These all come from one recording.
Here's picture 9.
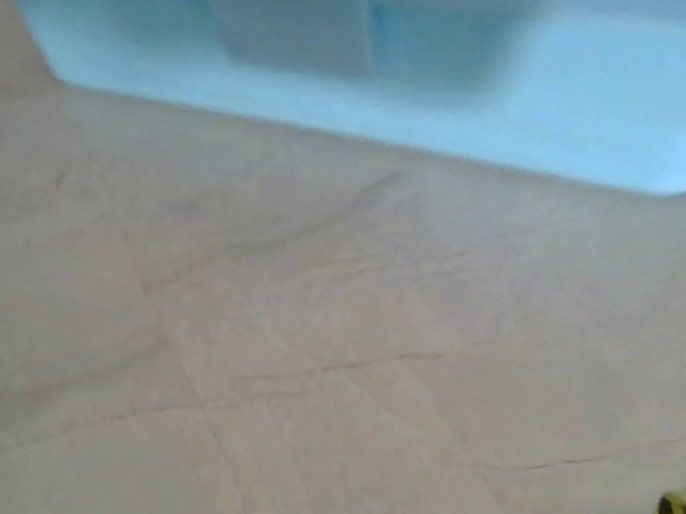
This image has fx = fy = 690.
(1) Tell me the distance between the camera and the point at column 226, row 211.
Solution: About 234 millimeters
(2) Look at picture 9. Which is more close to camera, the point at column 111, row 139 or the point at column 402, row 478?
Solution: The point at column 402, row 478
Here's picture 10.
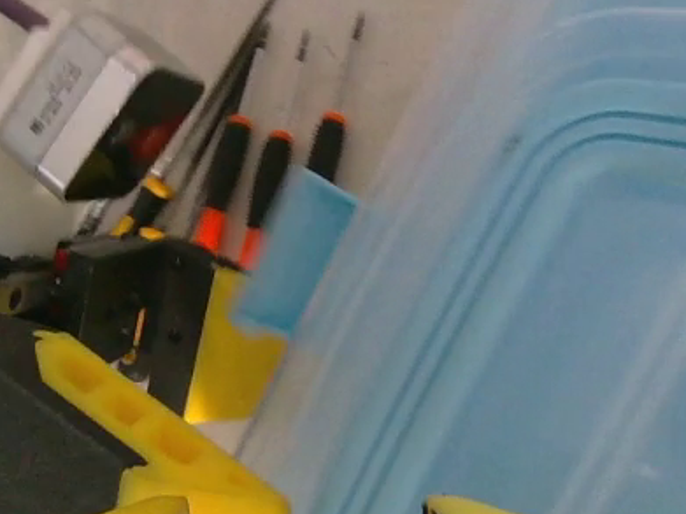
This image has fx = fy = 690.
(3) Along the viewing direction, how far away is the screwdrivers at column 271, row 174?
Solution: About 311 millimeters
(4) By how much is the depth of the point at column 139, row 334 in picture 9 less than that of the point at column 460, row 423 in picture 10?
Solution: 44 millimeters
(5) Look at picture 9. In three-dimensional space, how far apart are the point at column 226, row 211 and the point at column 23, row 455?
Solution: About 99 millimeters
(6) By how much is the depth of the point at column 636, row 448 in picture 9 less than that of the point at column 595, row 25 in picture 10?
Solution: 85 millimeters
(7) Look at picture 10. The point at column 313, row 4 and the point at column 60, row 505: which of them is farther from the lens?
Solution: The point at column 313, row 4
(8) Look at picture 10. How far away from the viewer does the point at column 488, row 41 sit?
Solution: About 284 millimeters
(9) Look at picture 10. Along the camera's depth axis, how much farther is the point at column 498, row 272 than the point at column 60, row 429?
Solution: About 140 millimeters
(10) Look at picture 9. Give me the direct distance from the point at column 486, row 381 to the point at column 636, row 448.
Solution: About 40 millimeters
